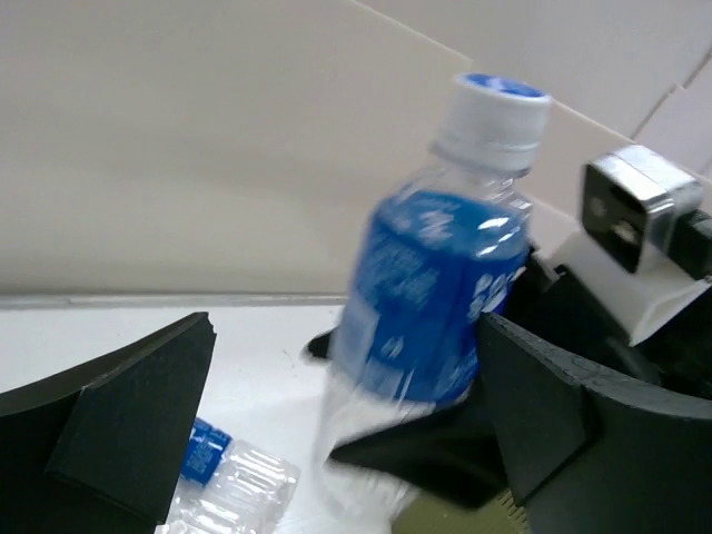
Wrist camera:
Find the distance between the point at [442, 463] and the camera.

The depth is 0.182 m.

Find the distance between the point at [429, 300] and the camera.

The depth is 0.153 m.

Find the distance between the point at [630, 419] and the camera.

The depth is 0.066 m.

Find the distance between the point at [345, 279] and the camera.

The depth is 0.992 m.

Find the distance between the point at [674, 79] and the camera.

The depth is 1.096 m.

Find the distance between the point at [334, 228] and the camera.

The depth is 0.875 m.

